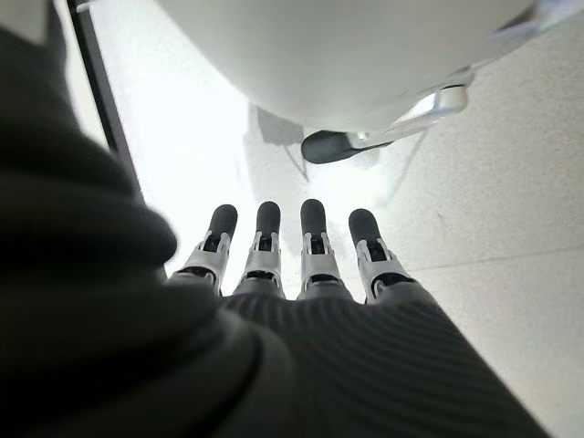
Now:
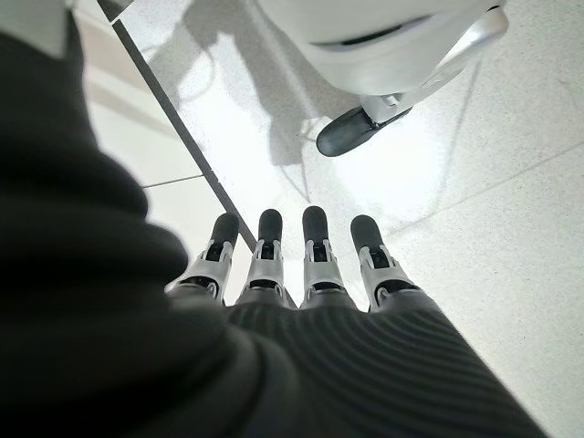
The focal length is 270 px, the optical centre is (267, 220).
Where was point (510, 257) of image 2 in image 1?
hidden
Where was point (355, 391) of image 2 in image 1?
on the gripper
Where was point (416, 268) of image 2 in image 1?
hidden
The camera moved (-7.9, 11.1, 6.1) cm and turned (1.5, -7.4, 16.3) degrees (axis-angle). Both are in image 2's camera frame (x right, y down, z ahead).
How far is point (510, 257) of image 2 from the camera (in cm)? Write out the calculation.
In image 1: hidden, so can't triangulate
Depth by eye ≈ 47.0 cm
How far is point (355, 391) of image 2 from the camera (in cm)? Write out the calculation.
In image 1: it moves with the camera, so can't triangulate
Depth by eye ≈ 5.0 cm
